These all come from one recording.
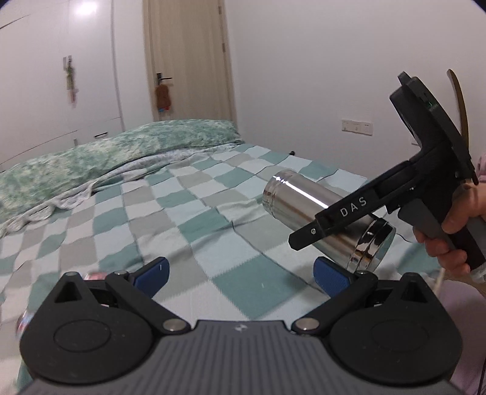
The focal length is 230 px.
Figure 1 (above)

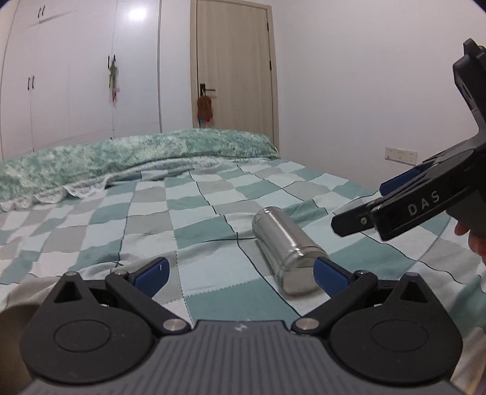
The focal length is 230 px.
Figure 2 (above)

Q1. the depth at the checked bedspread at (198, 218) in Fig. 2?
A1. Depth: 450 mm.

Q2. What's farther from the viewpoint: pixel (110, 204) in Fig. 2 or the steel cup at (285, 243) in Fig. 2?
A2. Pixel (110, 204) in Fig. 2, it's more distant.

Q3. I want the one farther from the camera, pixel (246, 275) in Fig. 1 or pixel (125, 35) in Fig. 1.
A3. Pixel (125, 35) in Fig. 1 is further.

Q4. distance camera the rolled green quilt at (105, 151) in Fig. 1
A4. I'd estimate 797 mm.

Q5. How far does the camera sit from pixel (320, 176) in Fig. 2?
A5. Looks like 655 mm.

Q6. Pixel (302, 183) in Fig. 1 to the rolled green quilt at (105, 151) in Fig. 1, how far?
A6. About 861 mm, straight-line.

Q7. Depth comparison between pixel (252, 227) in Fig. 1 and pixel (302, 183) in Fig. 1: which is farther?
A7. Pixel (252, 227) in Fig. 1 is further.

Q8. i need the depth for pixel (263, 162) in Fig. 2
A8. Its depth is about 921 mm.

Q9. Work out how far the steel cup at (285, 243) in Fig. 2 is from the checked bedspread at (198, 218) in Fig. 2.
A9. Around 241 mm, point to point.

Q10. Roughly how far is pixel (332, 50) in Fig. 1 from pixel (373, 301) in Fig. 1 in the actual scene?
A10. Straight line: 1749 mm.

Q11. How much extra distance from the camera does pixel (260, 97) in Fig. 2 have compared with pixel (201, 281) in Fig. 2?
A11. Pixel (260, 97) in Fig. 2 is 1887 mm farther back.

